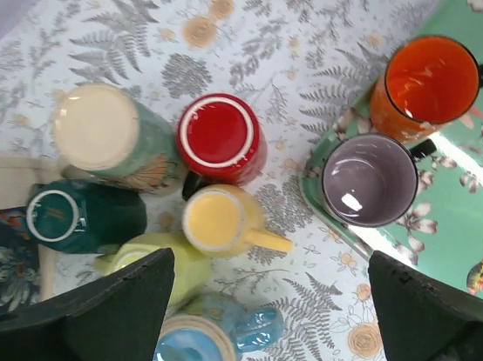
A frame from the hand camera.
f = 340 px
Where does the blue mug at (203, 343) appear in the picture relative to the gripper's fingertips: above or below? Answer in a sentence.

The blue mug at (203, 343) appears below the gripper's fingertips in the picture.

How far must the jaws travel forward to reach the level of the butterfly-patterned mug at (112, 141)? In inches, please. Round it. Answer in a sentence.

To be level with the butterfly-patterned mug at (112, 141), the gripper must still advance 6 in.

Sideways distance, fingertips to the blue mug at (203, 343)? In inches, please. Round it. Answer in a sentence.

For the fingers to line up with the blue mug at (203, 343), the hand should shift 2 in left.

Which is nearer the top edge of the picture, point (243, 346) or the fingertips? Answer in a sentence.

The fingertips are closer to the top edge than point (243, 346).

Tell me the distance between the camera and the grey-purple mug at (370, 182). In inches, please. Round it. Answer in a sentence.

The camera sees the grey-purple mug at (370, 182) at a depth of 15 in.

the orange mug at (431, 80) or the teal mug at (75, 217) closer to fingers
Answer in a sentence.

Of the orange mug at (431, 80) and the teal mug at (75, 217), the manipulator's fingertips sit nearer to the teal mug.

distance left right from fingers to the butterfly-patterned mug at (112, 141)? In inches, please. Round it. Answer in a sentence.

Laterally, the butterfly-patterned mug at (112, 141) lies away from the gripper tips by 5 in left.

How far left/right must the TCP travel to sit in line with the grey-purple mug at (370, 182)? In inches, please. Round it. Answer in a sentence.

The left/right gap between the gripper fingers and the grey-purple mug at (370, 182) measures 4 in right.

